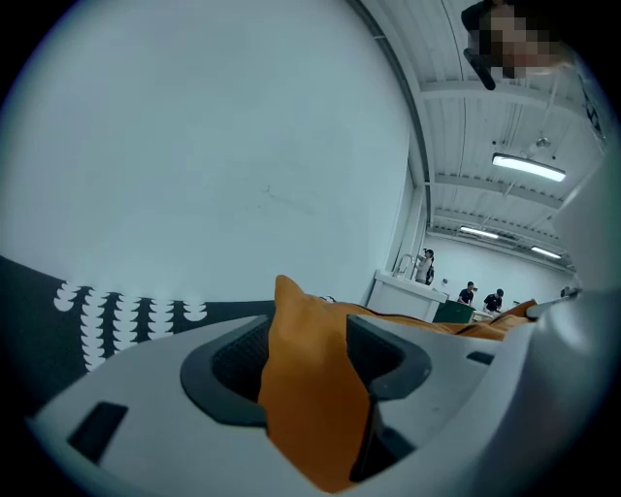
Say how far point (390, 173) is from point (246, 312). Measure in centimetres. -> ~113.2 centimetres
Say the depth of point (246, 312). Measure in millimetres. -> ~315 millimetres
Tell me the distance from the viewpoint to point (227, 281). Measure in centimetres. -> ~31.4 centimetres
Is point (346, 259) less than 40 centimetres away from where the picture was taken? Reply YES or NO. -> NO
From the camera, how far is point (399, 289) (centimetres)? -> ~92.1 centimetres
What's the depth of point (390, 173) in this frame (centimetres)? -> ~88.5 centimetres
